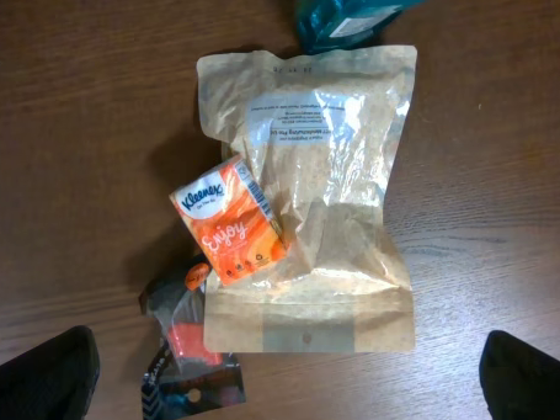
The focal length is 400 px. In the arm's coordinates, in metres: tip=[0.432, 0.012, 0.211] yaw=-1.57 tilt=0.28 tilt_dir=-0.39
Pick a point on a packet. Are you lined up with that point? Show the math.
Packet: at (222, 205)
Spot straight below the gripper: (261, 213)
Error right in the picture ≈ -0.025 m
Error up in the picture ≈ 0.006 m
Picture right, in the arm's axes = (cos(yaw), sin(yaw)) = (cos(-1.57), sin(-1.57)) = (0.001, -1.000)
Picture up, in the arm's axes = (-sin(yaw), cos(yaw)) = (1.000, 0.001)
Move = error right · picture right + error up · picture up = -0.025 · (0.001, -1.000) + 0.006 · (1.000, 0.001) = (0.006, 0.025) m
New position = tip + move = (0.432, 0.012) + (0.006, 0.025) = (0.438, 0.037) m
Length of the move = √(0.006² + 0.025²) = 0.026 m
Lined up (within 0.02 m)? 0.026 ≥ 0.02, so no
